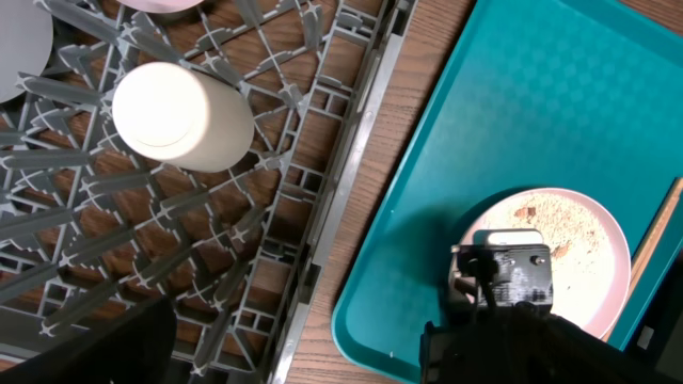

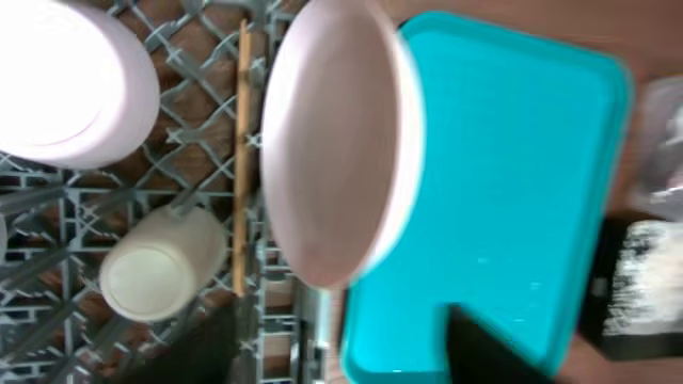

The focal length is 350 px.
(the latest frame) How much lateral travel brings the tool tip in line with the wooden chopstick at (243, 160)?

8.8cm to the left

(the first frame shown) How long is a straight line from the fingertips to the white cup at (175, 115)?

15.9cm

